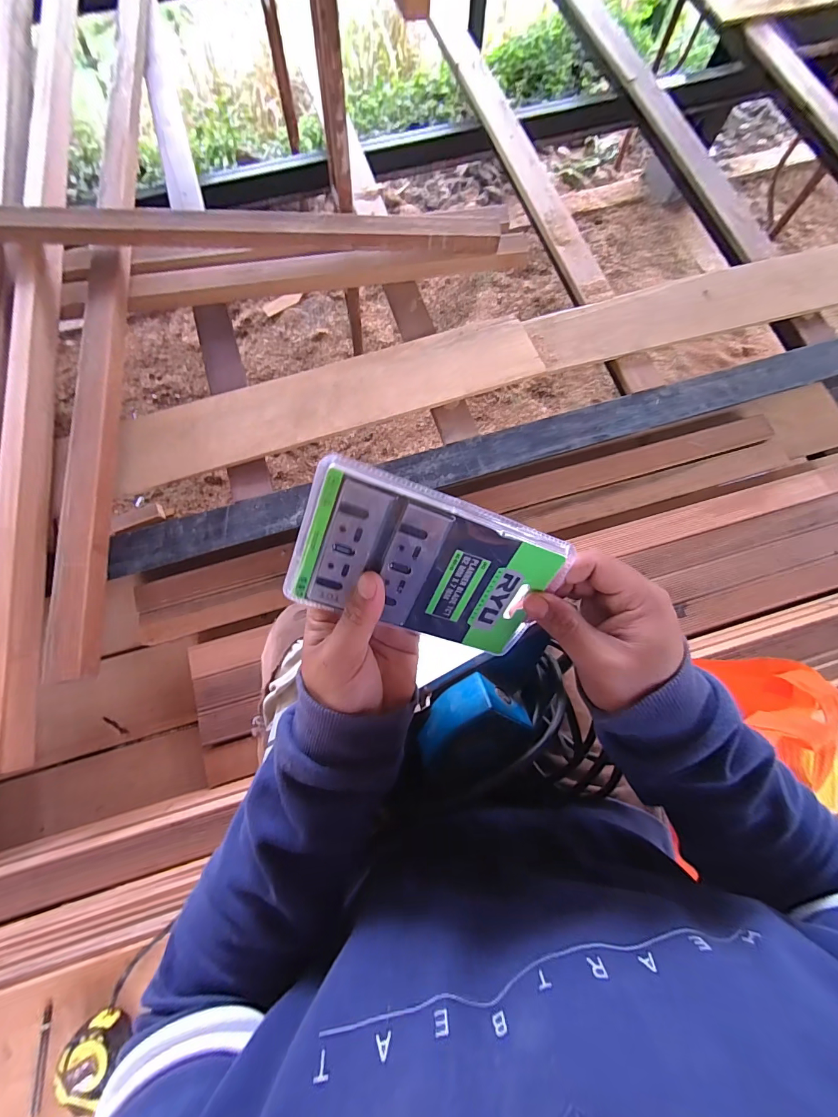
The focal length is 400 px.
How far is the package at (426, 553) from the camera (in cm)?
25.0
